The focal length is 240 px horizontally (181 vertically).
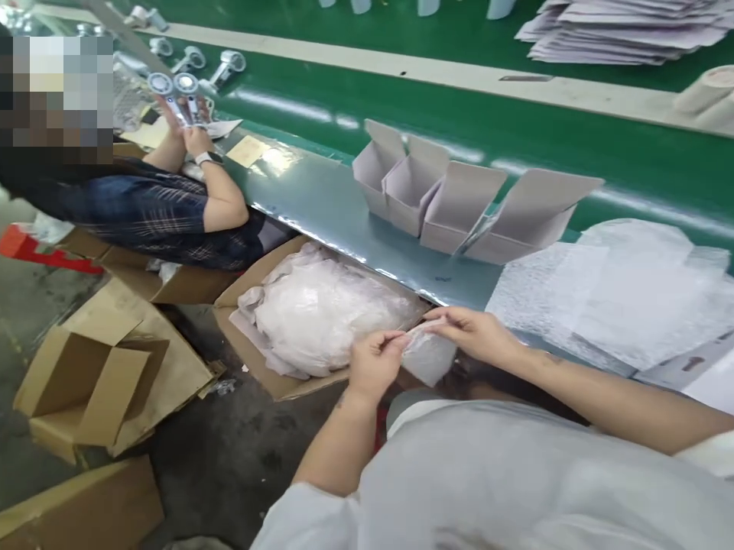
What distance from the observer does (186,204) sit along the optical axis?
504 mm

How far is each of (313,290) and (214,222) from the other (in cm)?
36.5

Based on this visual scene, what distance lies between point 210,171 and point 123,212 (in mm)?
272

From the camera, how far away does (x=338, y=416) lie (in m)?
0.303

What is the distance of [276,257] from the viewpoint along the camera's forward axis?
2.361ft

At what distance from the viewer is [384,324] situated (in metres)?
0.710

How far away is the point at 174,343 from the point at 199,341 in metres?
0.323

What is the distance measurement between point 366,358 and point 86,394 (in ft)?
5.514

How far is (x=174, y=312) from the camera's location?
1605mm

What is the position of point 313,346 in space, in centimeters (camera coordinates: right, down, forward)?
(-15.4, 27.5, 67.5)

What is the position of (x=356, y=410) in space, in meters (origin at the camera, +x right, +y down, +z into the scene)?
(-0.014, 0.227, 0.304)

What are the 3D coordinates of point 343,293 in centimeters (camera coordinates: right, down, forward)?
(-7.5, 7.4, 72.9)

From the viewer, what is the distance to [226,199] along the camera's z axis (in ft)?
1.958

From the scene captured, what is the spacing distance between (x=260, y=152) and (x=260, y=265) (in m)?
0.448

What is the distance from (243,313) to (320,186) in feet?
3.870

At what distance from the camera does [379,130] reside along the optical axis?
37.5 cm

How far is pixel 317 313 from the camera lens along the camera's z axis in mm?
689

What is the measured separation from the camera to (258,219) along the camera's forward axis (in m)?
0.807

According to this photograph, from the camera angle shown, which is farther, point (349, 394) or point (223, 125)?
point (223, 125)
